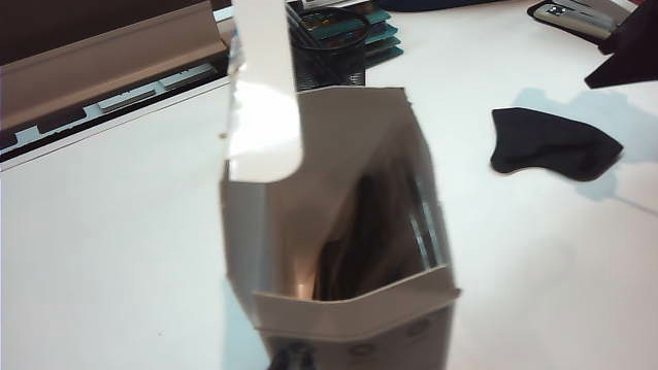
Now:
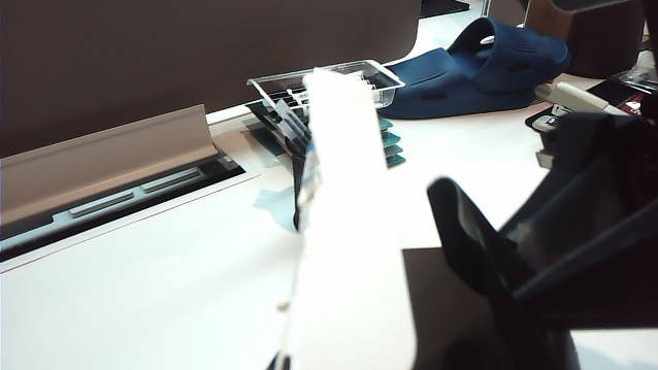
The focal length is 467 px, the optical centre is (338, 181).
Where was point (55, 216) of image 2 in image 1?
[84, 108]
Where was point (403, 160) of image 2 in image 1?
[401, 51]
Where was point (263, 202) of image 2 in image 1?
hidden
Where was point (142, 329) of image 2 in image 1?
[167, 197]
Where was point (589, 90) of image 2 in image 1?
out of view
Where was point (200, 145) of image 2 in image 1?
[209, 42]
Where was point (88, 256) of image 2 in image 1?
[116, 140]
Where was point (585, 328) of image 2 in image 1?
moved
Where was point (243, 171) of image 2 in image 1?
hidden
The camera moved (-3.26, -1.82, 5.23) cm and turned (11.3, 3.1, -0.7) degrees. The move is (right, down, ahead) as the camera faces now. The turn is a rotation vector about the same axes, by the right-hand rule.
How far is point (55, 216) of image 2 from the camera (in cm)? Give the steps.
Match in image 1: (84, 108)
Lens distortion: small
Without the rotation = (84, 108) rotated by (-11.3, -3.1, 0.7) degrees = (54, 197)
Shift in y = 197 - 216 = -19 px
Pixels from centre = 197 - 181 = 16 px
Depth = (focal length * move down - pixels from centre * move ahead) / shift = (467 * (-1.82) - 16 * 5.23) / (-19) = (-849.94 - 83.68) / (-19) = -933.62 / (-19) = 49.1 cm
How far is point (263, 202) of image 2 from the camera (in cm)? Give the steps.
Match in image 1: hidden, so can't triangulate
Depth by eye: about 51.6 cm
